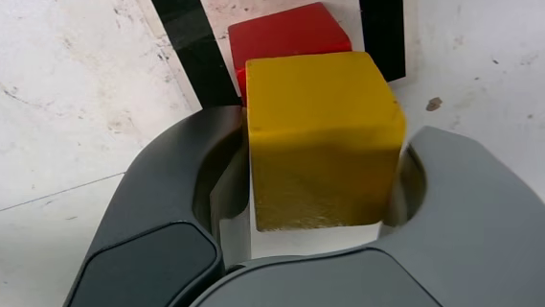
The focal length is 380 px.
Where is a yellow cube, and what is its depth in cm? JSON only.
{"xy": [315, 109], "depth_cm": 9.4}
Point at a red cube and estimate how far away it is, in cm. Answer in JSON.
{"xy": [285, 34], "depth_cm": 13.9}
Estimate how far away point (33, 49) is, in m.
0.155
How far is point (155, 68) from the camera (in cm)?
16.6
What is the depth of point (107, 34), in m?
0.154
